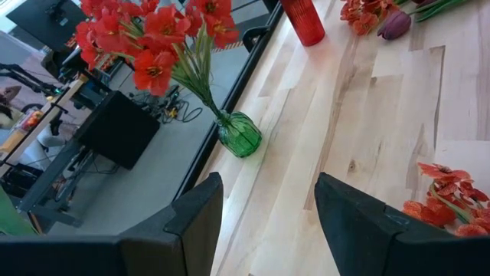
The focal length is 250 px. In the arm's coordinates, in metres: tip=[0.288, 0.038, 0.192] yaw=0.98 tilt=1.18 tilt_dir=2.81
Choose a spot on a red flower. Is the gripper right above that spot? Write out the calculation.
Red flower: at (154, 65)
Spot straight below the gripper: below the image
Offset right in the image ≈ -0.074 m
Offset up in the image ≈ 0.113 m
Image right, in the arm's axes = (cos(yaw), sin(yaw)) = (cos(0.98), sin(0.98)) = (0.557, 0.830)
Image up, in the arm's axes = (-sin(yaw), cos(yaw)) = (-0.830, 0.557)
Move = offset right × image right + offset up × image up = -0.074 × (0.557, 0.830) + 0.113 × (-0.830, 0.557) = (-0.135, 0.002) m
New position = tip + move = (0.288, 0.038) + (-0.135, 0.002) = (0.153, 0.040) m
Length of the move = √((-0.135)² + 0.002²) = 0.135 m
Lined up (within 0.02 m)? 0.135 ≥ 0.02, so no
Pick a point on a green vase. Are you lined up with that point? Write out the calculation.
Green vase: at (240, 136)
Spot straight below the gripper: below the image
Offset right in the image ≈ -0.123 m
Offset up in the image ≈ 0.225 m
Image right, in the arm's axes = (cos(yaw), sin(yaw)) = (cos(0.98), sin(0.98)) = (0.557, 0.830)
Image up, in the arm's axes = (-sin(yaw), cos(yaw)) = (-0.830, 0.557)
Move = offset right × image right + offset up × image up = -0.123 × (0.557, 0.830) + 0.225 × (-0.830, 0.557) = (-0.255, 0.023) m
New position = tip + move = (0.288, 0.038) + (-0.255, 0.023) = (0.033, 0.061) m
Length of the move = √((-0.255)² + 0.023²) = 0.256 m
Lined up (within 0.02 m)? 0.256 ≥ 0.02, so no
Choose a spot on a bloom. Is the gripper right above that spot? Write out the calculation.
Bloom: at (395, 27)
Spot straight below the gripper: below the image
Offset right in the image ≈ 0.153 m
Offset up in the image ≈ 0.325 m
Image right, in the arm's axes = (cos(yaw), sin(yaw)) = (cos(0.98), sin(0.98)) = (0.557, 0.830)
Image up, in the arm's axes = (-sin(yaw), cos(yaw)) = (-0.830, 0.557)
Move = offset right × image right + offset up × image up = 0.153 × (0.557, 0.830) + 0.325 × (-0.830, 0.557) = (-0.185, 0.308) m
New position = tip + move = (0.288, 0.038) + (-0.185, 0.308) = (0.103, 0.346) m
Length of the move = √((-0.185)² + 0.308²) = 0.359 m
Lined up (within 0.02 m)? 0.359 ≥ 0.02, so no
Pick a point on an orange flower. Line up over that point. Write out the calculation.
Orange flower: at (364, 24)
Spot straight below the gripper: below the image
Offset right in the image ≈ 0.124 m
Offset up in the image ≈ 0.382 m
Image right, in the arm's axes = (cos(yaw), sin(yaw)) = (cos(0.98), sin(0.98)) = (0.557, 0.830)
Image up, in the arm's axes = (-sin(yaw), cos(yaw)) = (-0.830, 0.557)
Move = offset right × image right + offset up × image up = 0.124 × (0.557, 0.830) + 0.382 × (-0.830, 0.557) = (-0.248, 0.316) m
New position = tip + move = (0.288, 0.038) + (-0.248, 0.316) = (0.040, 0.354) m
Length of the move = √((-0.248)² + 0.316²) = 0.402 m
Lined up before moving (within 0.02 m)? 0.402 ≥ 0.02, so no
